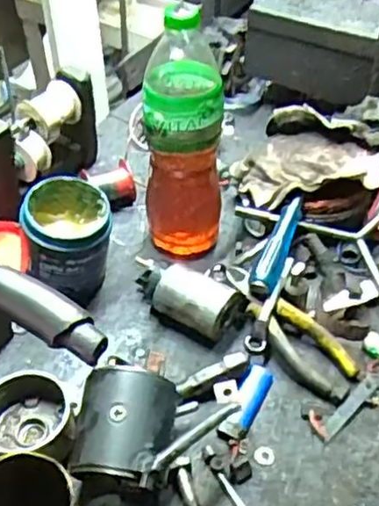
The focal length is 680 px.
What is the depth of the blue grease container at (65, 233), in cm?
71.6
